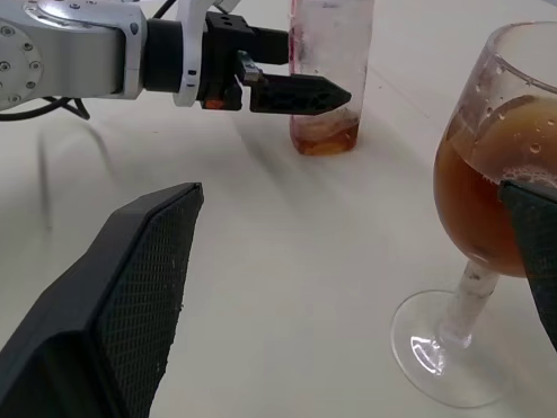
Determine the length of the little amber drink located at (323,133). 55 mm
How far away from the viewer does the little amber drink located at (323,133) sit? 353 mm
